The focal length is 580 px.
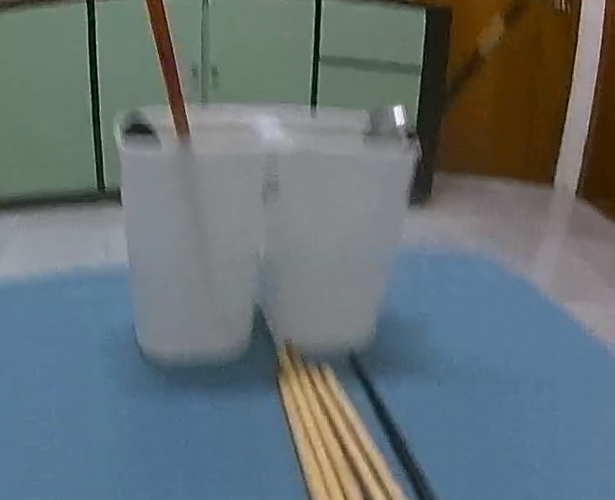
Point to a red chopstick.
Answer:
(159, 36)

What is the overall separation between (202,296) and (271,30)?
1735mm

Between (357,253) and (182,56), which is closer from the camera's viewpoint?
(357,253)

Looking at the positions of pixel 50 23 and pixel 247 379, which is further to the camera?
pixel 50 23

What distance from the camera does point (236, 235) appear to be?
27.9 cm

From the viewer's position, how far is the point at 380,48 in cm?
192.4

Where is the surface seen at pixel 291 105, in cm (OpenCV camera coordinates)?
(-4.6, -50.8, 196.8)

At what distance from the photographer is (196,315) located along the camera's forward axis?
0.29 meters

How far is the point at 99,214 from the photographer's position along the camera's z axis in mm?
1908

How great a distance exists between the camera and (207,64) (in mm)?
1860

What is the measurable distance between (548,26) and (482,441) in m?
2.82

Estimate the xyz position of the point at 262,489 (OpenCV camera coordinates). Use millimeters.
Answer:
(-18, 100, 225)

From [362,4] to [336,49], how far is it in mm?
188

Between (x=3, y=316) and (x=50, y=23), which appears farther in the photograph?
(x=50, y=23)

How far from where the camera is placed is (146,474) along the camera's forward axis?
0.23 meters

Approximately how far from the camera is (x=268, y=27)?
184.0 centimetres

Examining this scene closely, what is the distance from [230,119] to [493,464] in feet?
0.74

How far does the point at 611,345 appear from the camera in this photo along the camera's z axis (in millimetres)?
1427
